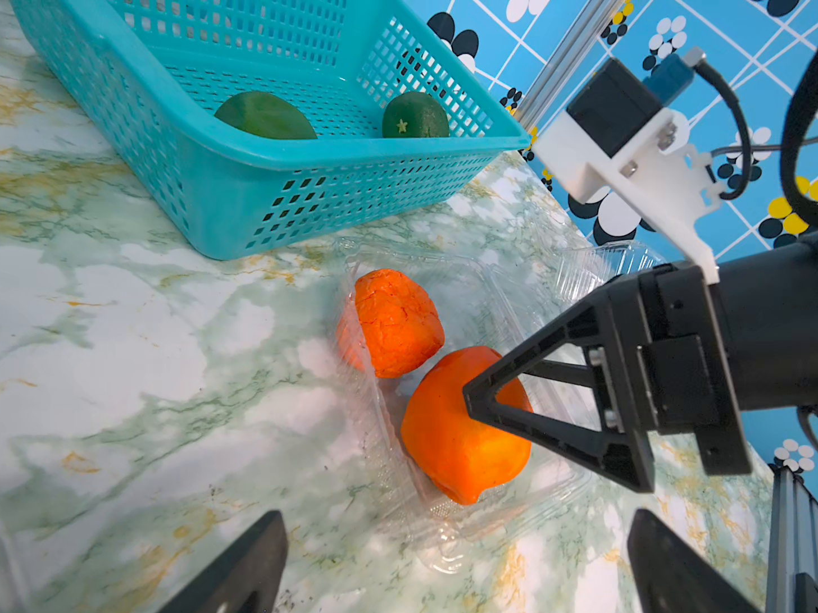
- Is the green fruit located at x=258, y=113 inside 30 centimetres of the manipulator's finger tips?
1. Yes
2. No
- 1.
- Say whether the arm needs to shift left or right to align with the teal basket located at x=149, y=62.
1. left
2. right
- 1.
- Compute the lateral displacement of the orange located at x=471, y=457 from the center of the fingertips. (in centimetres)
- Right 1.1 centimetres.
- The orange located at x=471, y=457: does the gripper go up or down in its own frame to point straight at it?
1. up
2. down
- 2.
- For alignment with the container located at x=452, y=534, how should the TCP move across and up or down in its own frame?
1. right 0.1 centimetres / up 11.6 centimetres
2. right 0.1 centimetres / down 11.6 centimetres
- 2.
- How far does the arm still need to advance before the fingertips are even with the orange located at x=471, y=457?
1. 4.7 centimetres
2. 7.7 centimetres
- 2.
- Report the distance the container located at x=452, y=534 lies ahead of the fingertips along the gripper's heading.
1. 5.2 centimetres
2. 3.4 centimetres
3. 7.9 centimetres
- 3.
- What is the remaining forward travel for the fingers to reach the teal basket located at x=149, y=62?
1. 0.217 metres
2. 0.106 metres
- 2.
